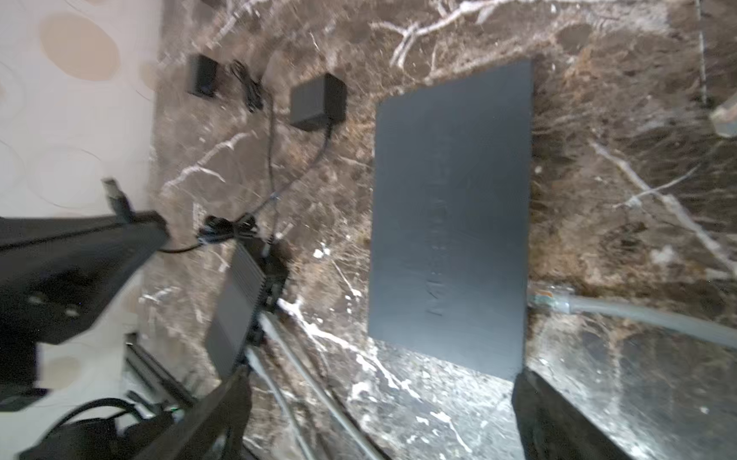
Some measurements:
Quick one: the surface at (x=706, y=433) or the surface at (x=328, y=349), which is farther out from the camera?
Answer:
the surface at (x=328, y=349)
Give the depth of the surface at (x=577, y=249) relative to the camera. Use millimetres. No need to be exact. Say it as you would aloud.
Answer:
one hundred fifty millimetres
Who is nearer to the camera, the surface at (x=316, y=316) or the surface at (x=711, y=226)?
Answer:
the surface at (x=711, y=226)
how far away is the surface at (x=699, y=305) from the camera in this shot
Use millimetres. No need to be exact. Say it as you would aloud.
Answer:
one hundred twenty-one millimetres
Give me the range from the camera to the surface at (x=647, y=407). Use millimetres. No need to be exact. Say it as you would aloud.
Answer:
one hundred thirty-one millimetres
